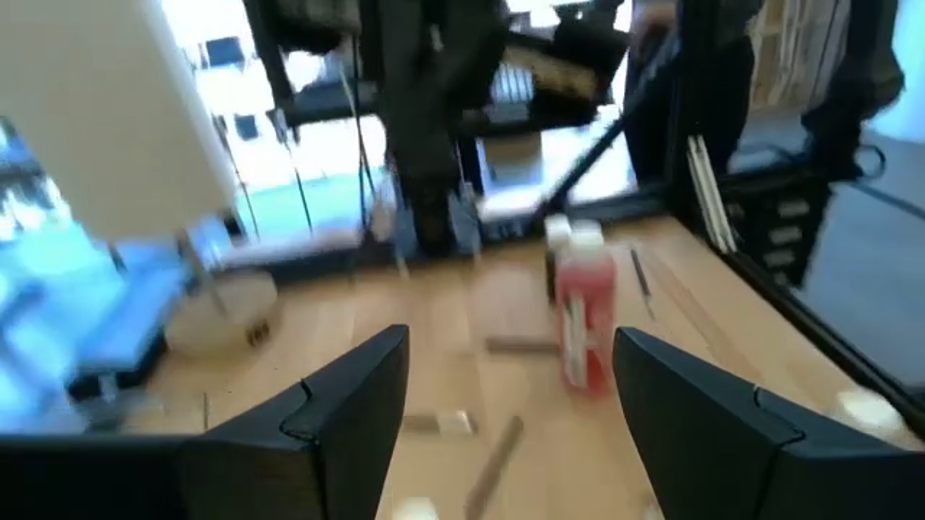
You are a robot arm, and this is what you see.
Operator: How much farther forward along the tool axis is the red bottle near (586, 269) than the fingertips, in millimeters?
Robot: 251
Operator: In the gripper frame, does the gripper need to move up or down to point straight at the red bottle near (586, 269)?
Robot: down
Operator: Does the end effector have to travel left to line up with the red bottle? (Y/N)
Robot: N.
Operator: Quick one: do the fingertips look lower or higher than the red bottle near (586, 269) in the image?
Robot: Lower.
